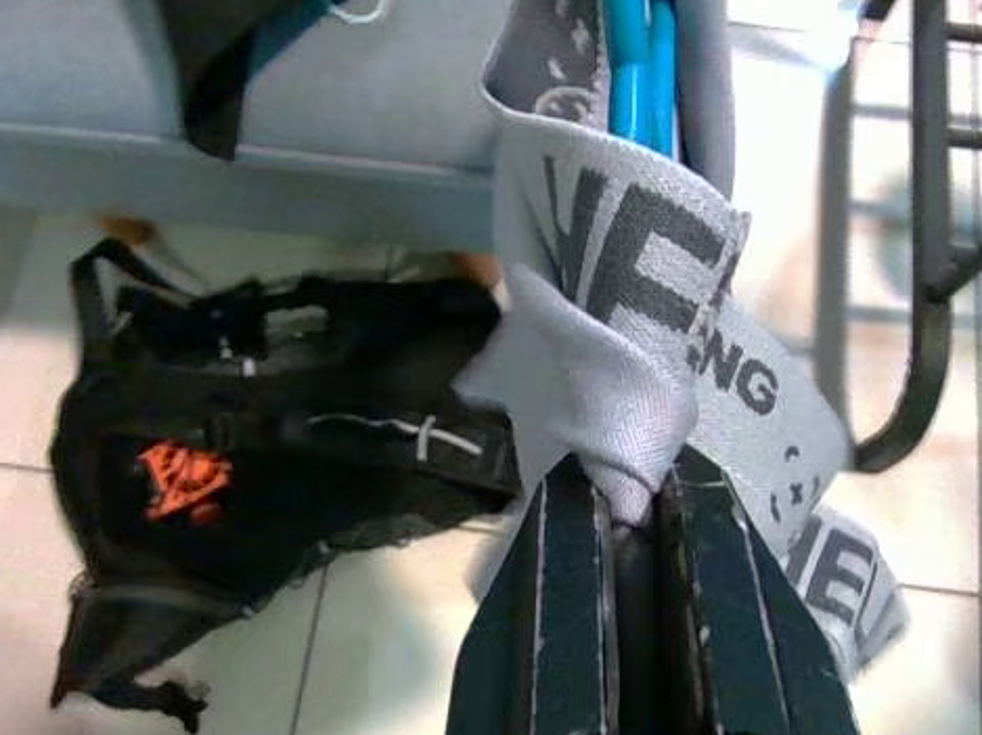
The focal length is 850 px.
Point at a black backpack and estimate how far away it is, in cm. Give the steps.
Location: (256, 428)
Edges: (54, 475), (460, 521)
Size in the image = sqrt((460 - 54)**2 + (521 - 475)**2) = 409 px
Actual size ~ 35.4 cm
Distance = focal length * actual size / size in the image = 850 * 35.4 / 409 = 73.6 cm
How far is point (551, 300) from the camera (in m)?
0.095
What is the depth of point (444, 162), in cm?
50.3
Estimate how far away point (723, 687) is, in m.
0.067
